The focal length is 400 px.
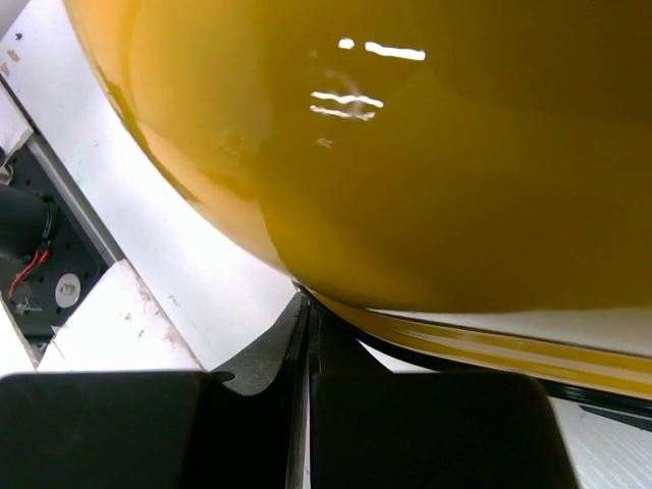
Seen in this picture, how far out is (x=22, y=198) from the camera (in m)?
0.346

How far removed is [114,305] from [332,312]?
271 mm

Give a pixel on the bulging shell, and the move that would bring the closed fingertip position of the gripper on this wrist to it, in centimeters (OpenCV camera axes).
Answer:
(408,153), offset (1.7, -3.3, -9.0)

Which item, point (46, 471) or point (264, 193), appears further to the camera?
point (264, 193)

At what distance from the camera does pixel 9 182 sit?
40.5 centimetres

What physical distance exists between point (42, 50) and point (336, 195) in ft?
1.761

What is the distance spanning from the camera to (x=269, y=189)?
0.073m

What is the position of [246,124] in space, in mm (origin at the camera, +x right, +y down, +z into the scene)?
(-14, -20, 66)

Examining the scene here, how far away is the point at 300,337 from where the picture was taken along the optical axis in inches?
3.87

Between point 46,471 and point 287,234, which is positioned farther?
point 287,234

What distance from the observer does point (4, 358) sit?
1.198 feet

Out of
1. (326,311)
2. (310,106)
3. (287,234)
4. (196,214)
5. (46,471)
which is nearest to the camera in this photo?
(46,471)

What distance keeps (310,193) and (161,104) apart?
0.032 m

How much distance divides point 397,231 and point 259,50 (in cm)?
3.5

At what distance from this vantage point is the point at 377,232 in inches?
2.74

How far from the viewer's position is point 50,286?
35.2 centimetres

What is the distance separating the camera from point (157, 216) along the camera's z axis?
0.327 meters

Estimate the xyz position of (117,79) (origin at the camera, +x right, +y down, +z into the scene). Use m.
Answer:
(-0.040, -0.032, 0.075)
